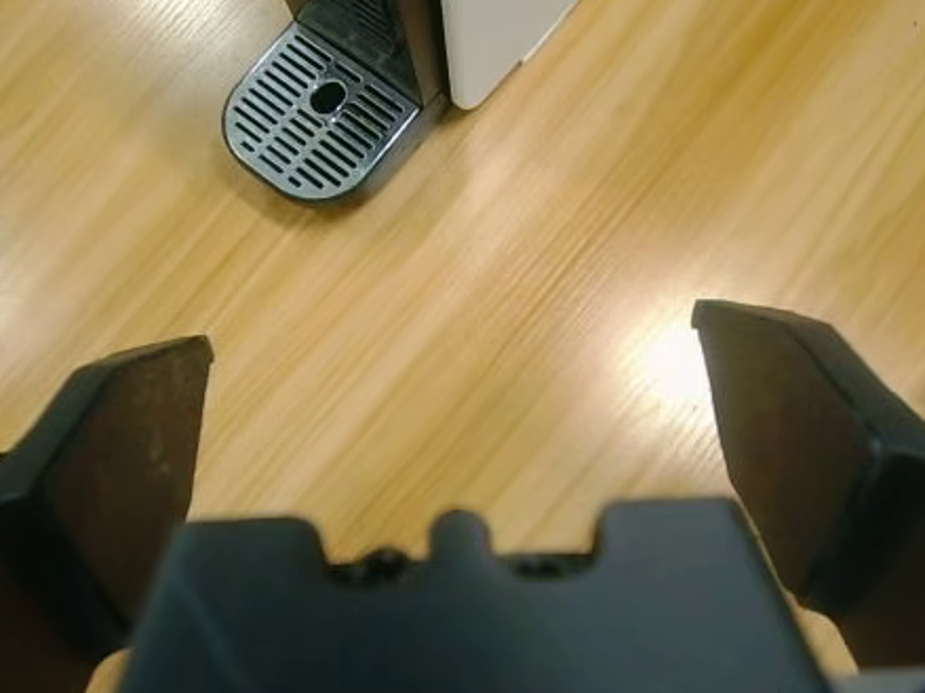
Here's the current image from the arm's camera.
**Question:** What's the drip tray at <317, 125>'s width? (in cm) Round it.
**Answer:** Looks like 9 cm.

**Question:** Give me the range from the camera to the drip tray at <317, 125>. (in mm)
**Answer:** Somewhere near 304 mm.

